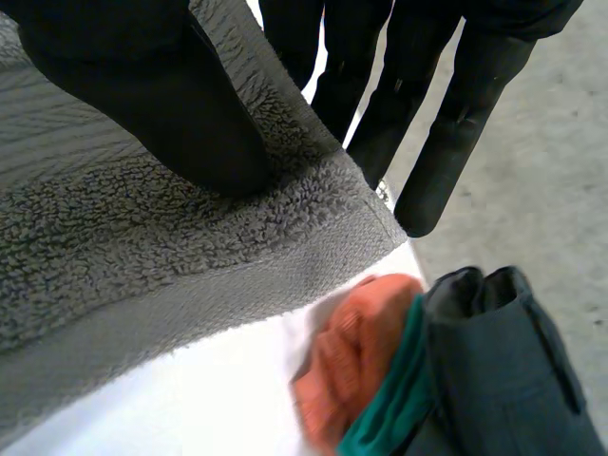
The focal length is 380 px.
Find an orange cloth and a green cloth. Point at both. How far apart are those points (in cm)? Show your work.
Orange cloth: pixel (355, 346), depth ≈ 25.4 cm
Green cloth: pixel (402, 403), depth ≈ 22.0 cm
Gap in the image plane ≈ 3.2 cm
Depth gap = 25.4 − 22.0 = 3.4 cm
Straight-line distance = √(gap in the image plane² + depth gap²) = √(3.2² + 3.4²) = 4.7 cm
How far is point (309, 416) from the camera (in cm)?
23.9
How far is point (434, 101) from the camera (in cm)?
54.3
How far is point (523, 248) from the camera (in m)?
0.537
